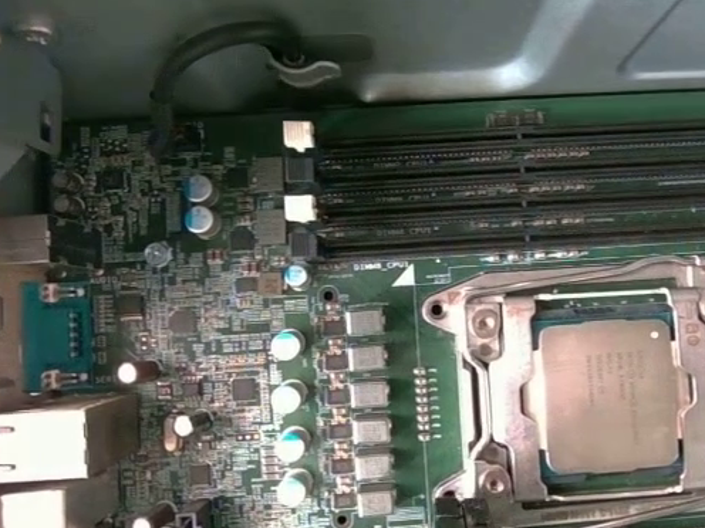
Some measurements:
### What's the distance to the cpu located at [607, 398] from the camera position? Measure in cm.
16.1 cm

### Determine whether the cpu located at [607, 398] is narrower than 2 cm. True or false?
False

